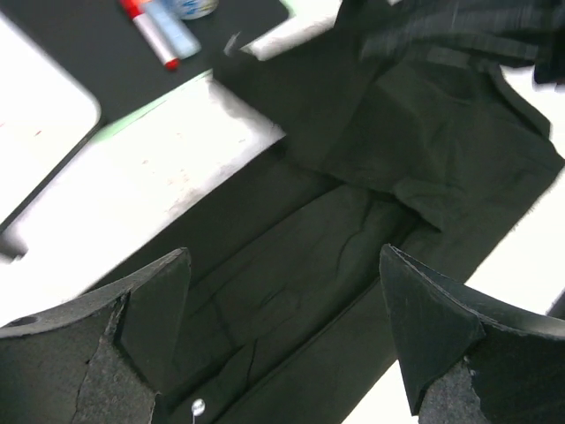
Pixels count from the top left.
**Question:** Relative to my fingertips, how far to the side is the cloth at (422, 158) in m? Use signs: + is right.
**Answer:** 0.163

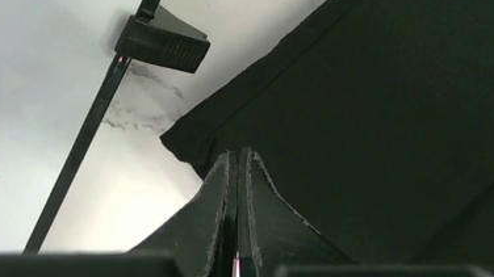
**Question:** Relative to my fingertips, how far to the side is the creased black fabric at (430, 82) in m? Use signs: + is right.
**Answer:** 0.071

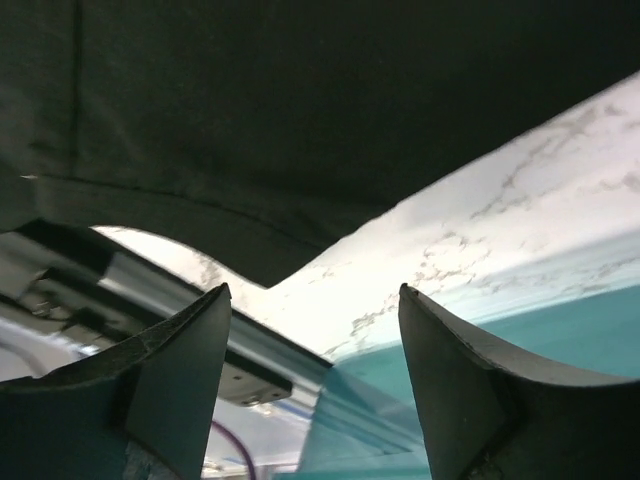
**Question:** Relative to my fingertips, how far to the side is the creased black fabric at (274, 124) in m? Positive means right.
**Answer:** -0.012

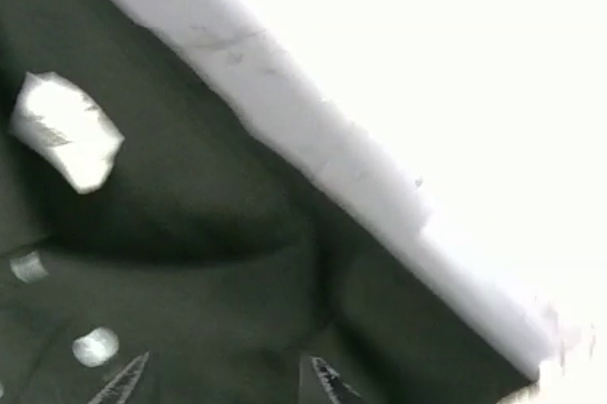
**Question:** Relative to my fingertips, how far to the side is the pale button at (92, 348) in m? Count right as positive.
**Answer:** -0.050

